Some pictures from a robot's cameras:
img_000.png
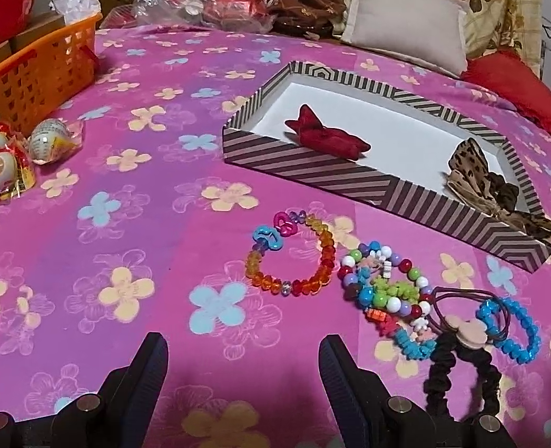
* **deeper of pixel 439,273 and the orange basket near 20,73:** The orange basket near 20,73.
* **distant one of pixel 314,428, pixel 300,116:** Pixel 300,116.
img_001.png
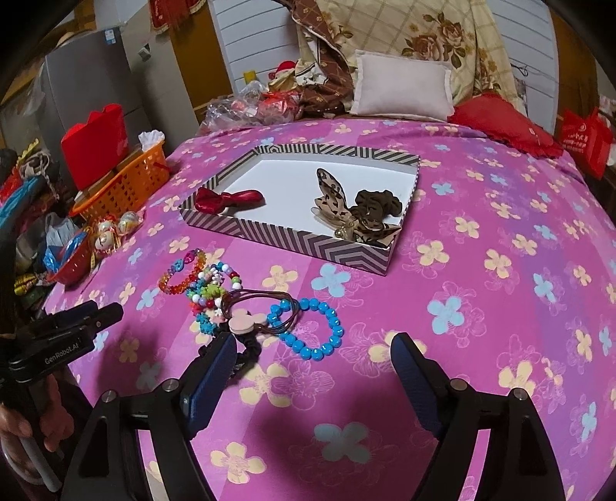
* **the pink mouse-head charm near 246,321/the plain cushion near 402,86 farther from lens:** The plain cushion.
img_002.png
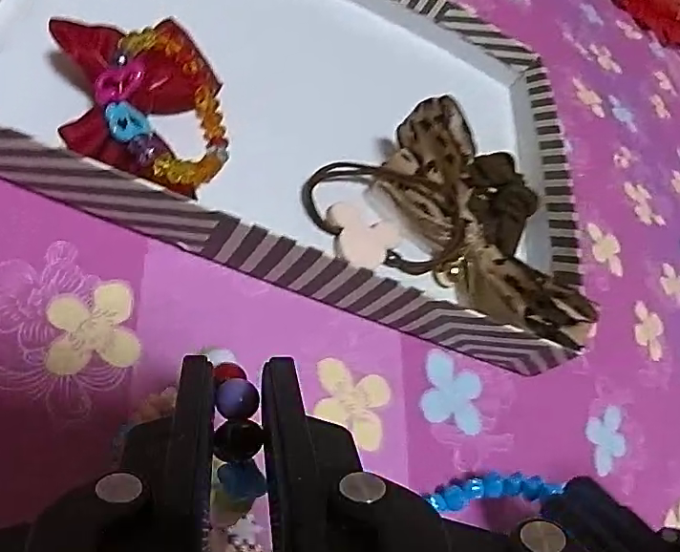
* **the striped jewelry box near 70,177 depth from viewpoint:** 19.7 cm.
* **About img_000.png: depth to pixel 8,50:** 25.8 cm.
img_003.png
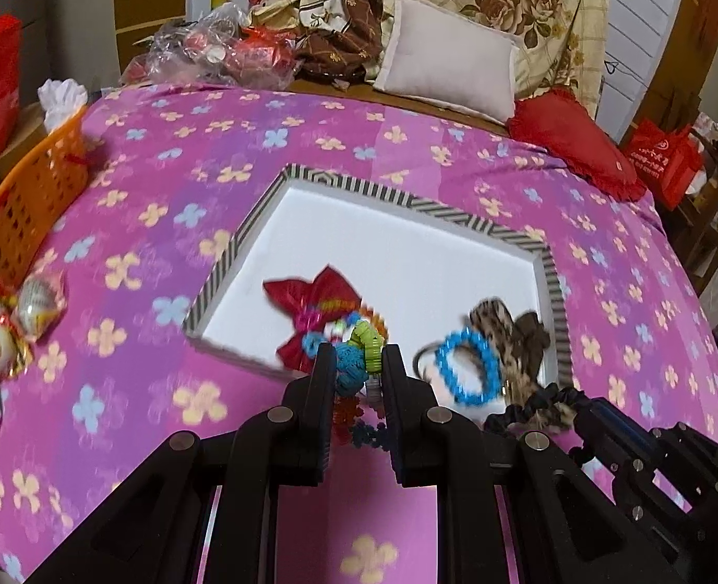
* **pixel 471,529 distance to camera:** 4.5 cm.
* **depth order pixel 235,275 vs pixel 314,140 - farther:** Pixel 314,140.
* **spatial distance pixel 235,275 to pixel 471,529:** 28.1 cm.
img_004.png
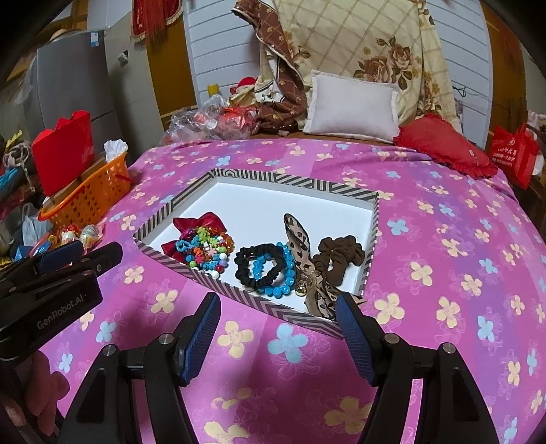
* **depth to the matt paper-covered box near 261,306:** 20.1 cm.
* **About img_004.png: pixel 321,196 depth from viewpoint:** 34.6 cm.
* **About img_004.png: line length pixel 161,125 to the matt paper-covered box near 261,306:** 153.5 cm.
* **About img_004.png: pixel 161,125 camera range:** 116.6 cm.
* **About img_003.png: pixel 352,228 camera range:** 34.6 cm.
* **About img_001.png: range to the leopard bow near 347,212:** 26.1 cm.
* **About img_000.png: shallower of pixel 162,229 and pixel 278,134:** Pixel 162,229.
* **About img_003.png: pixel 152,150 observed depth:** 38.4 cm.
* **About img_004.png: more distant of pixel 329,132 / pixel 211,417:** Pixel 329,132.
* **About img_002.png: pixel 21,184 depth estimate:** 20.5 cm.
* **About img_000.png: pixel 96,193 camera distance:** 25.5 cm.
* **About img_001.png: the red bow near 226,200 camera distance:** 31.9 cm.
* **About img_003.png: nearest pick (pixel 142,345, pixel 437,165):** Pixel 142,345.
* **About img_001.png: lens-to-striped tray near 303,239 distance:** 23.7 cm.
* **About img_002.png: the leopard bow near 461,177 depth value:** 27.6 cm.
